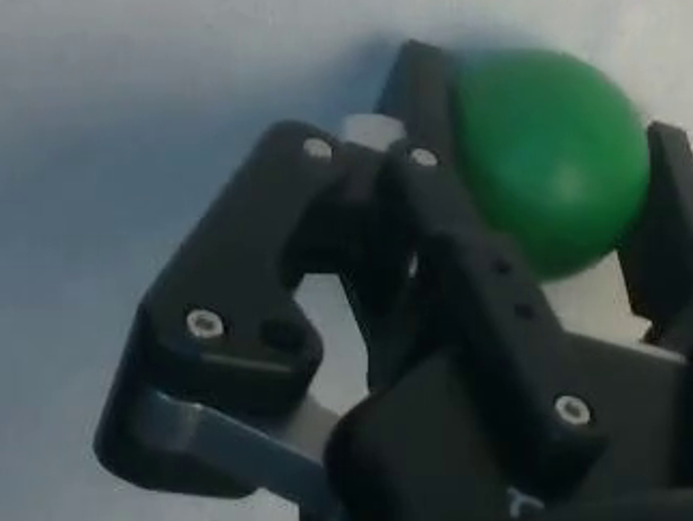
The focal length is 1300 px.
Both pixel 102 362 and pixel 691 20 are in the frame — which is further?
pixel 102 362

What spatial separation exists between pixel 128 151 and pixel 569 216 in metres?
0.095

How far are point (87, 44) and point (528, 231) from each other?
94 millimetres

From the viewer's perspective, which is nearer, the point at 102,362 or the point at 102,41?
the point at 102,41

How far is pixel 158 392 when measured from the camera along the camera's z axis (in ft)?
0.494

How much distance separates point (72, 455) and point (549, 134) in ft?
0.505

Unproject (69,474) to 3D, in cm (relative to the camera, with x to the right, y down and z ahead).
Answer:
(-6.9, 5.4, 32.7)

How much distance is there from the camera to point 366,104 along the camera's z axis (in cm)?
26.9

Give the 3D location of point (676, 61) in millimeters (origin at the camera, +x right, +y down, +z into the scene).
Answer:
(67, -40, 266)

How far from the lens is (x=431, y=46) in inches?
9.95

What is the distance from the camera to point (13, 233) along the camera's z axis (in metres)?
0.285

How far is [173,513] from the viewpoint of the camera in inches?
13.26

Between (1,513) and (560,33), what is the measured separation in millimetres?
185

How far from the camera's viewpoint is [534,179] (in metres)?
0.234

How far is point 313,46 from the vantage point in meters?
0.262

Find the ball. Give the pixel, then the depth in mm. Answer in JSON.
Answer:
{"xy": [552, 156], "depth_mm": 234}

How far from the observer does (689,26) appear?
0.262m
